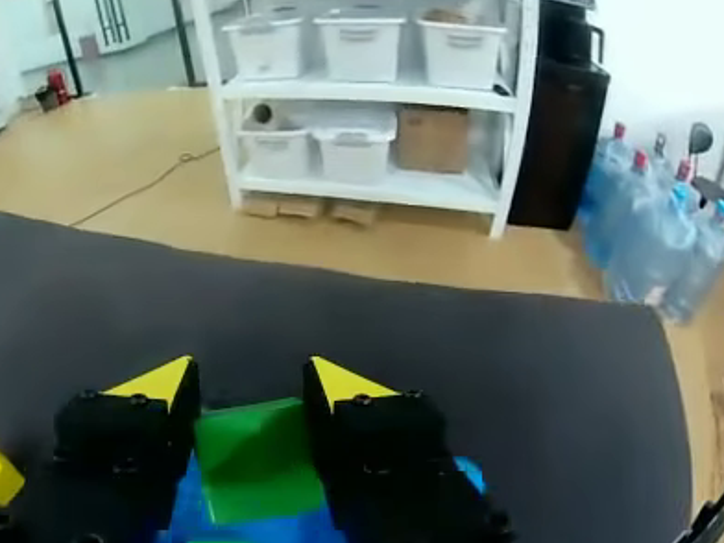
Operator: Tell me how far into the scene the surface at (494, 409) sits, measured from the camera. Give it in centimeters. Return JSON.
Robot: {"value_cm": 24.8}
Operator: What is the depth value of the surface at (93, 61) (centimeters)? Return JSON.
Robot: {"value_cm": 269.8}
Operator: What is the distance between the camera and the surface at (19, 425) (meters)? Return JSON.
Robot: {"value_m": 0.197}
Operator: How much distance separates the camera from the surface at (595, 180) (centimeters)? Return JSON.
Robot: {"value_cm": 133.8}
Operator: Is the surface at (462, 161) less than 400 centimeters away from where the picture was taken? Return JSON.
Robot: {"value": true}
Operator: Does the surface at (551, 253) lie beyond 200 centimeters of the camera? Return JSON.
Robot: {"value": false}
